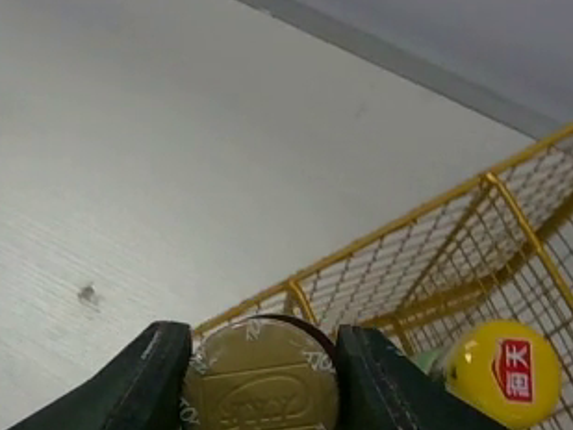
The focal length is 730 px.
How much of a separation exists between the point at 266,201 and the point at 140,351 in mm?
369

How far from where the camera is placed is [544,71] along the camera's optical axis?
1.736 ft

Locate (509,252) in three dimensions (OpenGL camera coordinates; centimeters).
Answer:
(12.4, -2.2, -41.3)

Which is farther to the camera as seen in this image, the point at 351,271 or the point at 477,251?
the point at 351,271

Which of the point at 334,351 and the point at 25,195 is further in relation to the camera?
the point at 25,195

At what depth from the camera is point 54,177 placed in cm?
48.2

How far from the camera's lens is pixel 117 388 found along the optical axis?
10.2 centimetres

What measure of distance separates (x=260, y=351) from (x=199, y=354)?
0.43 inches

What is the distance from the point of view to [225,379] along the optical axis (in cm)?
12.0

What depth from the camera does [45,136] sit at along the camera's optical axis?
0.496 metres

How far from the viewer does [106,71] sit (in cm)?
52.5

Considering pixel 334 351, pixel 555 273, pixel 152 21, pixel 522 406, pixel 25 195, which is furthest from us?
pixel 152 21

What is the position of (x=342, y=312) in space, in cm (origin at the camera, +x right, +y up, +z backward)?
(3.2, -5.7, -42.8)

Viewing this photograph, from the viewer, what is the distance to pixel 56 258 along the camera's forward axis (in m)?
0.455

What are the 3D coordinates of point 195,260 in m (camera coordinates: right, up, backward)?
(-0.058, -0.029, -0.464)

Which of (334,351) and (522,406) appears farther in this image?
(522,406)

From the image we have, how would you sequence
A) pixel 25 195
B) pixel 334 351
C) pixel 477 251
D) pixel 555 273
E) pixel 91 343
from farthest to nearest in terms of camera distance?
pixel 25 195 > pixel 91 343 > pixel 477 251 > pixel 555 273 > pixel 334 351

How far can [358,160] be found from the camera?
50.9 cm

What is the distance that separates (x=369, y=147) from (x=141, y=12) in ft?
0.662

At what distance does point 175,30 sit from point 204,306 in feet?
0.720

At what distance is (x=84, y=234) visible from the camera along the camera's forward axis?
465 mm

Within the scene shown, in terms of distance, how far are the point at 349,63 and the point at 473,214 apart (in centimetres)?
27.5

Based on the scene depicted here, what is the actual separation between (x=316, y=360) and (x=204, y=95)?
421 millimetres
